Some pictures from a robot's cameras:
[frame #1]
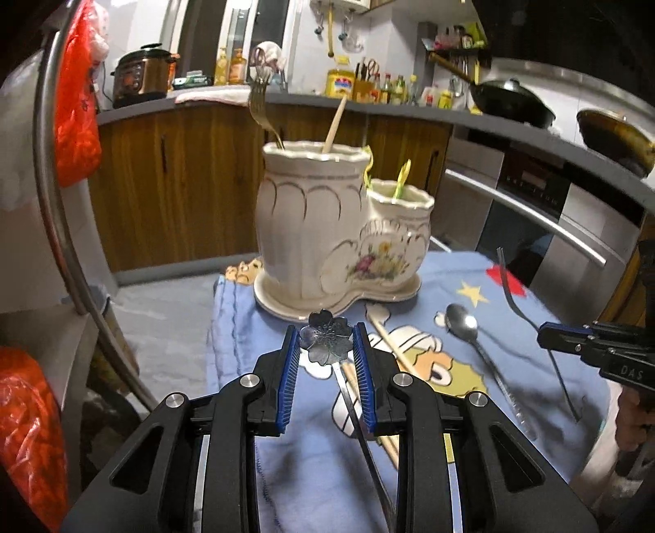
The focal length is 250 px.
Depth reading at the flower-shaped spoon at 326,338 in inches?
4.7 inches
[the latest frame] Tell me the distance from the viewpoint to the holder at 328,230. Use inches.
6.9 inches
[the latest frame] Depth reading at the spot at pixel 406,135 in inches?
30.4 inches
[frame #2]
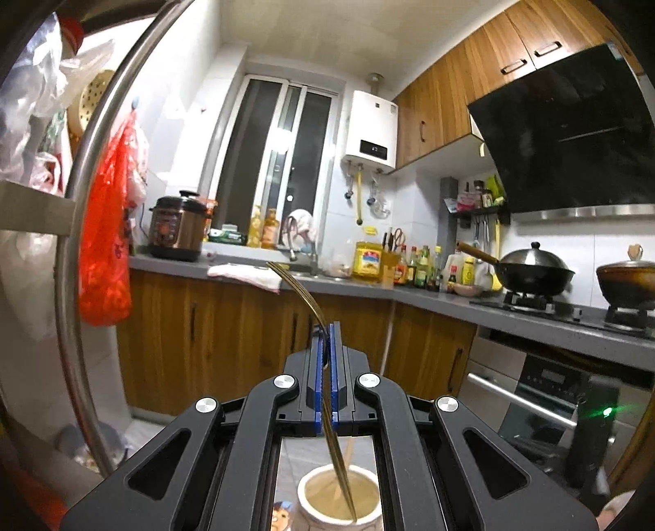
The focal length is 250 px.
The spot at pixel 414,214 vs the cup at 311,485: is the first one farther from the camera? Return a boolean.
true
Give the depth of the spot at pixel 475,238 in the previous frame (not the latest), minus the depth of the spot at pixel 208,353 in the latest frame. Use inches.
-10.7 inches
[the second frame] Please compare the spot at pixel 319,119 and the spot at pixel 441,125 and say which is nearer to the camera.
the spot at pixel 441,125
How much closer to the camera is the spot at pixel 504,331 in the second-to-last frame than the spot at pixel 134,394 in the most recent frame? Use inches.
20.9 inches
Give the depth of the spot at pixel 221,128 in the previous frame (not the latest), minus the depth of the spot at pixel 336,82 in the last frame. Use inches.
-32.3 inches
